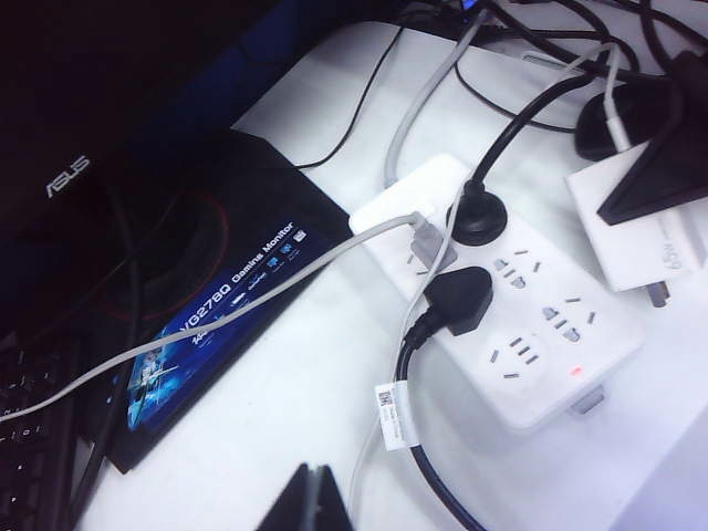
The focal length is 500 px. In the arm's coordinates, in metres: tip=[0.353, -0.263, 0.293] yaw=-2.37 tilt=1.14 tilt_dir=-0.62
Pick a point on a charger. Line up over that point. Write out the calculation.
Charger: at (641, 227)
Going straight down, the gripper lands: below the picture
Gap right in the picture ~ 0.102 m
Gap up in the picture ~ 0.136 m
Picture right, in the arm's axes = (cos(yaw), sin(yaw)) = (cos(-2.37), sin(-2.37)) = (-0.717, -0.697)
Picture up, in the arm's axes = (-sin(yaw), cos(yaw)) = (0.697, -0.717)
Move = gap right * picture right + gap up * picture up = 0.102 * (-0.717, -0.697) + 0.136 * (0.697, -0.717) = (0.022, -0.169) m
Goal = tip + move = (0.353, -0.263) + (0.022, -0.169) = (0.375, -0.432) m
Length of the move = sqrt(0.022**2 + (-0.169)**2) = 0.170 m
Lined up already (within 0.02 m)? 0.170 >= 0.02, so no
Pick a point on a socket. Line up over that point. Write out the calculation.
Socket: at (532, 331)
Going straight down, the gripper lands: below the picture
Gap right in the picture ~ 0.044 m
Gap up in the picture ~ 0.110 m
Picture right, in the arm's axes = (cos(yaw), sin(yaw)) = (cos(-2.37), sin(-2.37)) = (-0.717, -0.697)
Picture up, in the arm's axes = (-sin(yaw), cos(yaw)) = (0.697, -0.717)
Move = gap right * picture right + gap up * picture up = 0.044 * (-0.717, -0.697) + 0.110 * (0.697, -0.717) = (0.045, -0.110) m
Goal = tip + move = (0.353, -0.263) + (0.045, -0.110) = (0.398, -0.373) m
Length of the move = sqrt(0.045**2 + (-0.110)**2) = 0.119 m
Lined up already (within 0.02 m)? 0.119 >= 0.02, so no
